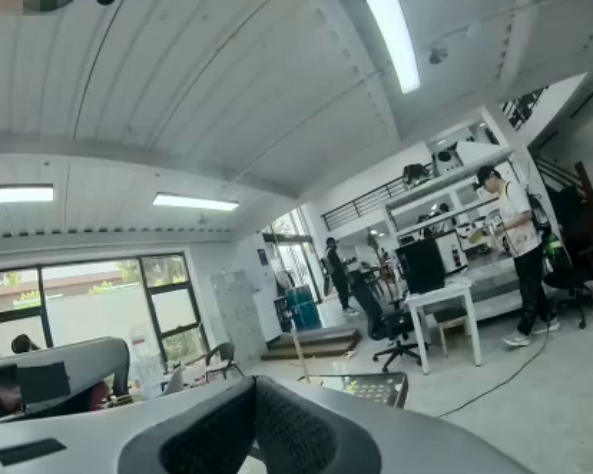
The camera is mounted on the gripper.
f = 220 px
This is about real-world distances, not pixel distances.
As the crow flies, pixel column 341, row 238 to pixel column 159, row 214 is 6.65 metres.
Judging by eye, pixel column 214, row 76 is 1.45 metres from the camera.
The depth of pixel column 212, row 302 minus the depth of pixel column 398, row 116 comes out to 0.67 metres.
